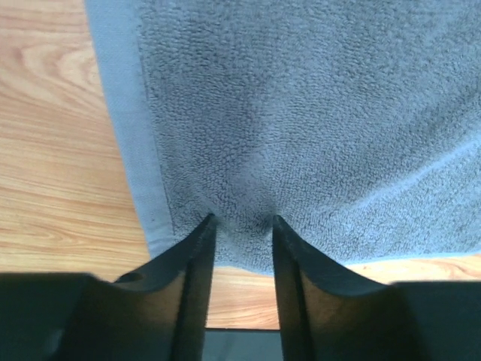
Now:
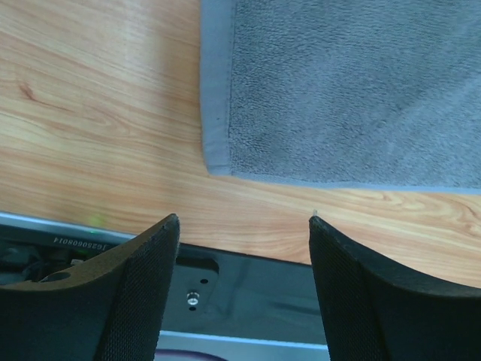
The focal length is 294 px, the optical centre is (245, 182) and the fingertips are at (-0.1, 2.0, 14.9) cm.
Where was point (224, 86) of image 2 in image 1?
[156, 191]
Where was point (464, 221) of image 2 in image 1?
[454, 277]
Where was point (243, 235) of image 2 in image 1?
[220, 313]
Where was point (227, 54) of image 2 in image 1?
[152, 161]
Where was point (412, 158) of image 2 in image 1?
[374, 233]
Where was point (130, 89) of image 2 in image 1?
[67, 204]
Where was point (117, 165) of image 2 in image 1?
[70, 270]
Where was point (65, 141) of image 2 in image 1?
[8, 256]
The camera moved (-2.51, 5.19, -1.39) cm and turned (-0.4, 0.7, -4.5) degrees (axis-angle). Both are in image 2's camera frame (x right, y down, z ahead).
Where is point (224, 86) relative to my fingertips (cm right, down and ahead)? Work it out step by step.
Match in image 1: (156, 191)
Lens distortion: small
Without the rotation = (156, 191) rotated by (0.4, -0.7, 4.5) degrees = (152, 182)
Parallax in y = 182 - 86 = 96 px
Pixels from centre = 182 - 182 = 0 px
Depth = (focal length * move down - pixels from centre * move ahead) / parallax = (294 * 5.19 - 0 * (-1.39)) / 96 = (1525.86 - 0) / 96 = 1525.86 / 96 = 15.9 cm
Right of the camera = (x - centre x) * depth / focal length = (224 - 245) * 15.9 / 294 = -1.1 cm
Down from the camera = (y - centre y) * depth / focal length = (86 - 182) * 15.9 / 294 = -5.2 cm
From the fingertips = (right, down, depth) - fingertips = (-1.1, -5.2, 15.9) - (-0.1, 2.0, 14.9) = (-1.0, -7.2, 1.0) cm
Would the fingertips close on that exact spot? no
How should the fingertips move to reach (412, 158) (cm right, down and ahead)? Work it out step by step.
Match in image 1: (374, 233)
Lens distortion: small
Without the rotation = (374, 233) rotated by (0.4, -0.7, 4.5) degrees = (365, 240)
Parallax in y = 240 - 158 = 82 px
Pixels from centre = 240 - 182 = 58 px
Depth = (focal length * move down - pixels from centre * move ahead) / parallax = (294 * 5.19 - 58 * (-1.39)) / 82 = (1525.86 - (-80.62)) / 82 = 1606.48 / 82 = 19.6 cm
Right of the camera: about 11.3 cm
Down from the camera: about -1.6 cm
From the fingertips = (right, down, depth) - fingertips = (11.3, -1.6, 19.6) - (-0.1, 2.0, 14.9) = (11.4, -3.6, 4.7) cm
Would the fingertips close on that exact spot? no
